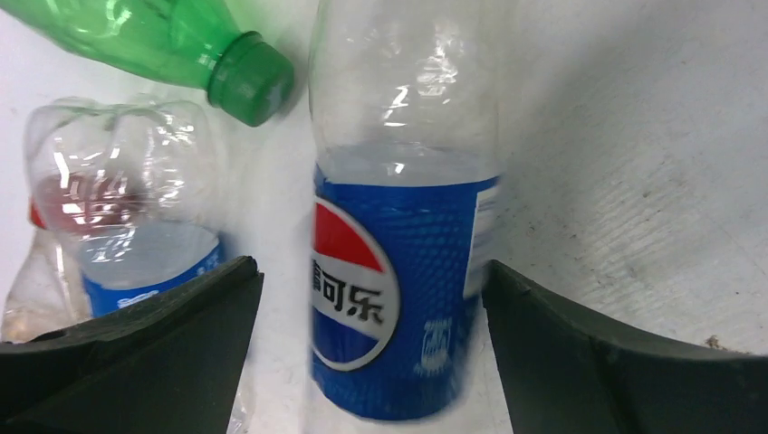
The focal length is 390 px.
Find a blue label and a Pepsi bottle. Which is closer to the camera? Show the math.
Blue label: at (401, 235), depth ≈ 10.6 cm
Pepsi bottle: at (404, 81), depth ≈ 14.6 cm
Comparison: 10.6 < 14.6
Answer: blue label
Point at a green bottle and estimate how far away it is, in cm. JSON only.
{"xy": [174, 41], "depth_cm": 13.7}
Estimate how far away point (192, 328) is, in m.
0.10
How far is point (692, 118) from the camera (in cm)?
12.0
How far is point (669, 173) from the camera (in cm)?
12.6
